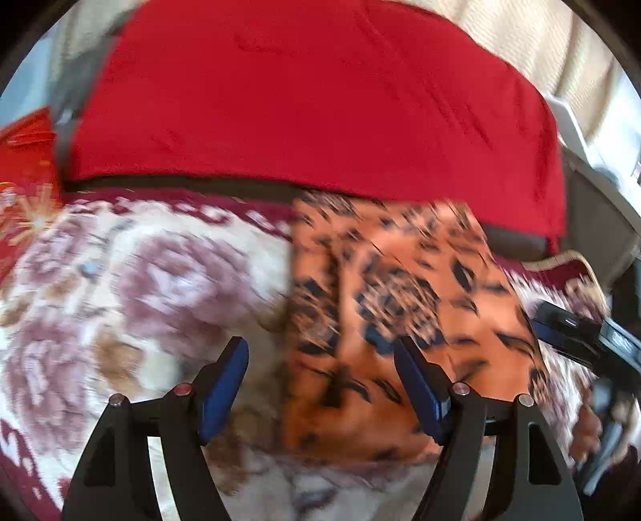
What's the distance to point (x=364, y=447) from the camera position in centimetres? A rough figure will do. Number only. 13
Not the pixel distance, the real one: how far is point (x=220, y=288) from point (x=506, y=155) in centimetres? A rough figure will do. Number only. 62
Guess how far point (x=506, y=155) is from the lens. Answer in centimetres. A rough figure will do. Number only. 39
Point (x=448, y=355) — depth in centimetres? A rough figure will do. Number only. 18
Between point (x=238, y=250) and point (x=220, y=288), which is nearer the lens? point (x=220, y=288)
